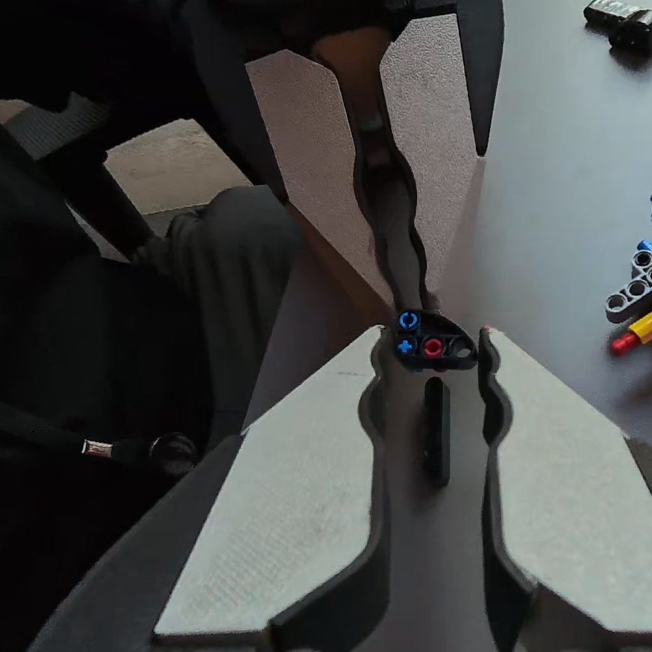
<question>Check whether the distance from the camera to the spot at pixel (40, 534) exceeds 0.2 m.</question>
<answer>yes</answer>
<question>what depth is the spot at pixel (647, 284) at
Report lengths in m. Round it.</question>
<answer>It's roughly 0.15 m from the lens.</answer>
<question>I need to know: is the spot at pixel (554, 41) over 0.5 m from the camera?</question>
<answer>no</answer>
<question>How far is the spot at pixel (418, 180) from me, looking through this camera? Report lengths in m. Round it.</question>
<answer>Roughly 0.16 m from the viewpoint.</answer>
